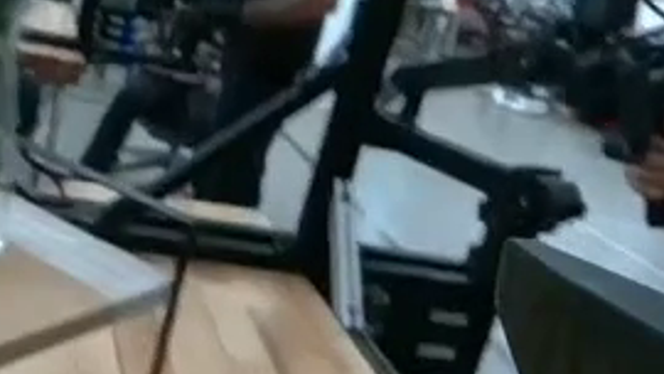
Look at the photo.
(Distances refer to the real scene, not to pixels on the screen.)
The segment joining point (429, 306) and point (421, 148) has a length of 20.4 centimetres.
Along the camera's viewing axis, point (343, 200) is 83.8 centimetres out.
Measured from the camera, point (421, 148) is 103.0 centimetres away.
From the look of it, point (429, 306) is 93.5 centimetres from the camera.
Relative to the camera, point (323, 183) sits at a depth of 84.3 centimetres.
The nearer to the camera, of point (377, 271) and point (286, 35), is point (377, 271).
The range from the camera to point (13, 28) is 34.4 centimetres.
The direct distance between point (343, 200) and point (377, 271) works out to 11.1 centimetres.
